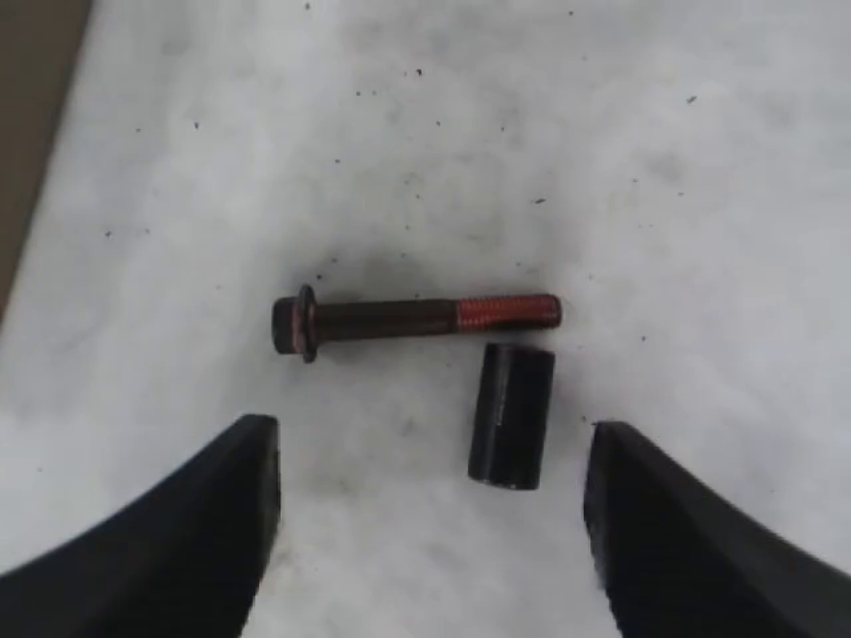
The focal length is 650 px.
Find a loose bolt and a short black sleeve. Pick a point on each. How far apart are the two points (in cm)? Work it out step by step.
Loose bolt: at (414, 320), depth: about 17.0 cm
Short black sleeve: at (512, 416), depth: about 16.4 cm
Gap in the image plane: about 3.4 cm
Depth gap = 17.0 - 16.4 = 0.6 cm
Total distance = sqrt(gap in the image plane^2 + depth gap^2) = sqrt(3.4^2 + 0.6^2) = 3.5 cm
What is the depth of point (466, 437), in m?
0.176
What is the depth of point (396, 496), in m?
0.175
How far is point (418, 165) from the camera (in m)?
0.186
